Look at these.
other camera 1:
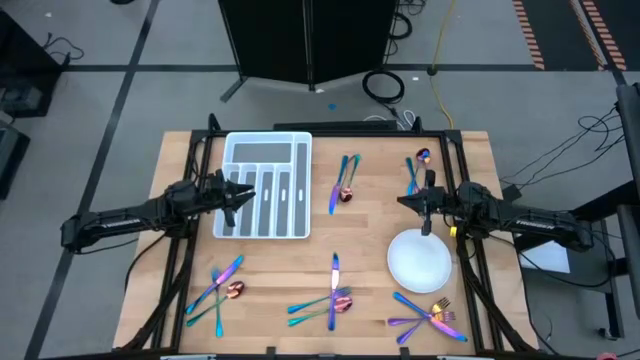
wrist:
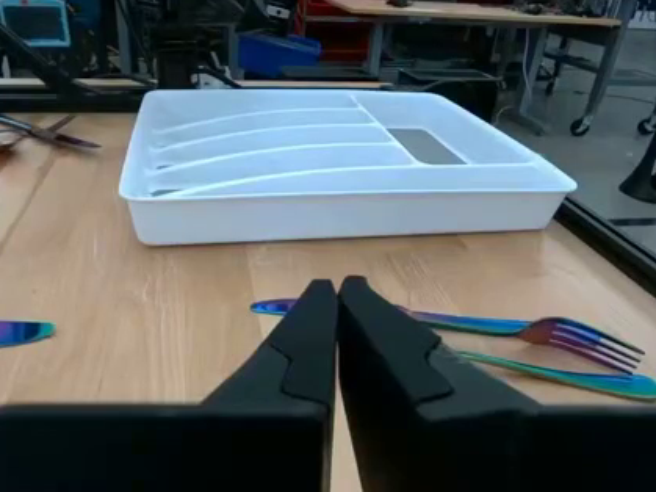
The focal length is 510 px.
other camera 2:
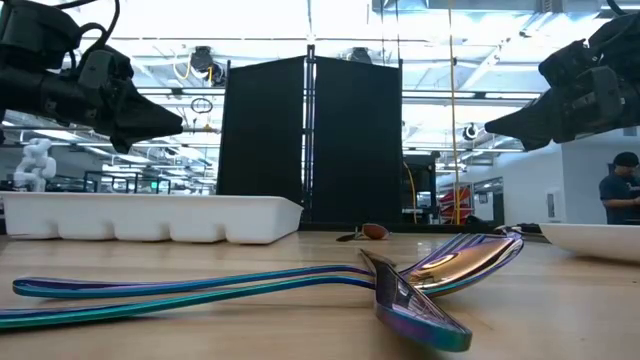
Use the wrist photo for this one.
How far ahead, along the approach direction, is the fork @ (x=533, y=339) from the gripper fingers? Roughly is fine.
19 cm
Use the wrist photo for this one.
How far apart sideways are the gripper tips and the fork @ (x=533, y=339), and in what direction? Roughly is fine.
Right by 15 cm
